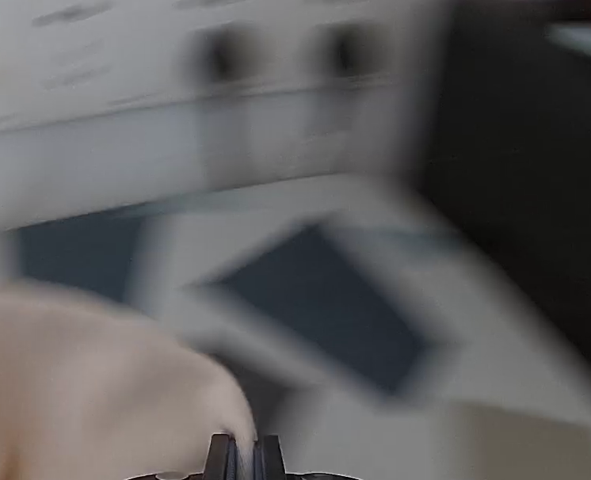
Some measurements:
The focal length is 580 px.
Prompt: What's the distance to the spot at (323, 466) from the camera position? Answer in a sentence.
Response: The camera is separated from the spot at (323, 466) by 223 millimeters.

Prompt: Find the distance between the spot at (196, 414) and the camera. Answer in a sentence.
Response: The spot at (196, 414) appears at a camera distance of 153 millimeters.

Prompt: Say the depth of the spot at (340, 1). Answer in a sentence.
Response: The depth at the spot at (340, 1) is 379 millimeters.

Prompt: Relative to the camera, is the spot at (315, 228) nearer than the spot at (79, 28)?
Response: Nope

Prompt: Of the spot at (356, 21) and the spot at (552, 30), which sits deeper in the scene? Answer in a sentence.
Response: Given the spot at (356, 21) and the spot at (552, 30), the farther one from the lens is the spot at (356, 21).

